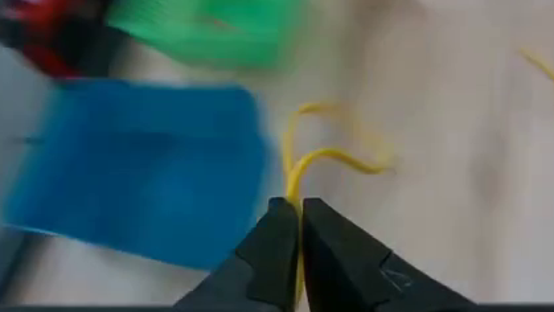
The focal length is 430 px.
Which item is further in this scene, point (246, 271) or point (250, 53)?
point (250, 53)

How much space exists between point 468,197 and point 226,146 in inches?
7.25

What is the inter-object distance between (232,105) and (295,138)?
5.9 cm

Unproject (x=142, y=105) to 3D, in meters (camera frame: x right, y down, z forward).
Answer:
(-0.112, -0.042, 0.349)

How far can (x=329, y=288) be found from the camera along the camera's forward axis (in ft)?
0.255

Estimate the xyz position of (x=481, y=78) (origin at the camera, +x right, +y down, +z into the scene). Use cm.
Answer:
(14.9, -5.7, 31.5)

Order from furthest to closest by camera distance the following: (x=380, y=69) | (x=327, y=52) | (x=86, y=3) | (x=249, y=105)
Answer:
(x=86, y=3) > (x=327, y=52) > (x=380, y=69) > (x=249, y=105)

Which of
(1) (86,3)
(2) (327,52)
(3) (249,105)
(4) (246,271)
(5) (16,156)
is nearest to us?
(4) (246,271)

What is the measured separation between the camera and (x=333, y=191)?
1.022 feet

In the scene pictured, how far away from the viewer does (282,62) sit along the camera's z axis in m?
0.377

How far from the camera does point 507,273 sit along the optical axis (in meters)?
0.257

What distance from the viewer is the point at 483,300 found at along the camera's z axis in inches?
10.04

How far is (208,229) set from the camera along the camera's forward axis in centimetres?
32.7

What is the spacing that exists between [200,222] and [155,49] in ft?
0.666

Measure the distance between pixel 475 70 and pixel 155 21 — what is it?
28.5 cm

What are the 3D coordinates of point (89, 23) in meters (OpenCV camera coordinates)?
(-0.715, -0.505, 1.580)

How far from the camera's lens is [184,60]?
41.2 cm

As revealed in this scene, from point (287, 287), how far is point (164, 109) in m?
0.302

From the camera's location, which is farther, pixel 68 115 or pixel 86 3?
pixel 86 3

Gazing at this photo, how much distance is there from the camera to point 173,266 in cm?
32.3

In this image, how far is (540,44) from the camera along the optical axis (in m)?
0.312

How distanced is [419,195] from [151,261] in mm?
205

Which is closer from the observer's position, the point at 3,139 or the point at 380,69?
the point at 380,69
